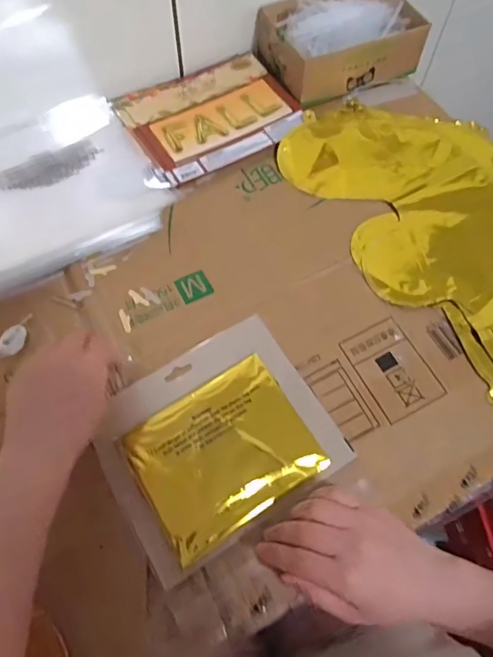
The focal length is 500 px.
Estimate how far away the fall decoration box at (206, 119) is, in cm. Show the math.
Opposite edges: (138, 144), (288, 92)
Physical size: about 20.4 cm
Size in the image = sqrt((288 - 138)^2 + (144 - 92)^2) = 159 px
Depth = focal length * physical size / size in the image = 500 * 20.4 / 159 = 64.2 cm
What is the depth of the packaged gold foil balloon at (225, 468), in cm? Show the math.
Opposite edges: (120, 506), (302, 379)
Physical size: about 19.9 cm
Size in the image = sqrt((302 - 120)^2 + (506 - 379)^2) = 222 px
Depth = focal length * physical size / size in the image = 500 * 19.9 / 222 = 44.8 cm
